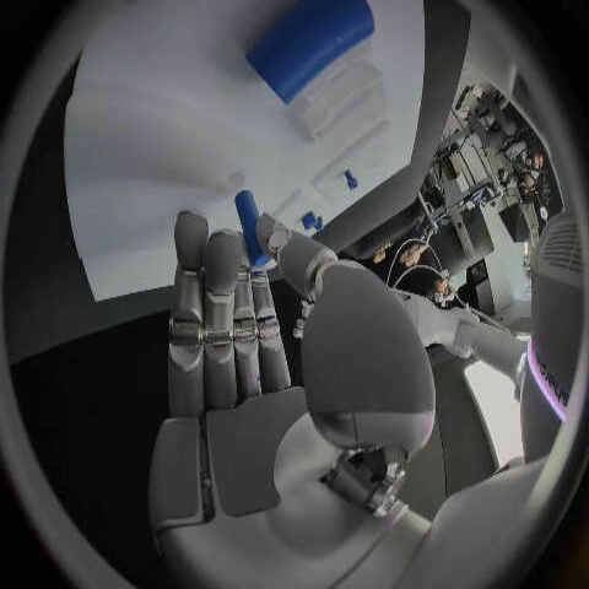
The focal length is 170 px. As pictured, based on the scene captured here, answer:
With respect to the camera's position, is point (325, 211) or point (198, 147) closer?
point (198, 147)

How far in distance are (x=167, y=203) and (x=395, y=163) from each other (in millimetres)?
333

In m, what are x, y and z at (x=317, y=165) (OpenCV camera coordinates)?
(0.030, -0.117, 0.166)

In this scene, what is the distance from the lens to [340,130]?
0.424ft

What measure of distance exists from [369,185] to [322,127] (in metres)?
0.196

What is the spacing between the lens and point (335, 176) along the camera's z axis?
19.7cm

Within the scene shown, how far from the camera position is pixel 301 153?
0.142 meters

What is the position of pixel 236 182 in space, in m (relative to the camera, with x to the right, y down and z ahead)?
(-0.051, -0.083, 0.136)

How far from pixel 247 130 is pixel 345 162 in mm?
134

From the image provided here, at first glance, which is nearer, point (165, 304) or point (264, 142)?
point (264, 142)

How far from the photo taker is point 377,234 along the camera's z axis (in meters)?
1.296

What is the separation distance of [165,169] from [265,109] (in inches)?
3.05

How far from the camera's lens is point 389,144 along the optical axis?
0.168 metres

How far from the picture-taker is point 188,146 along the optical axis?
80mm

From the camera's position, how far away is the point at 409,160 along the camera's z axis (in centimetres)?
22.7

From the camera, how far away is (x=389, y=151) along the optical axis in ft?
0.605

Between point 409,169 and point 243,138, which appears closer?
point 243,138

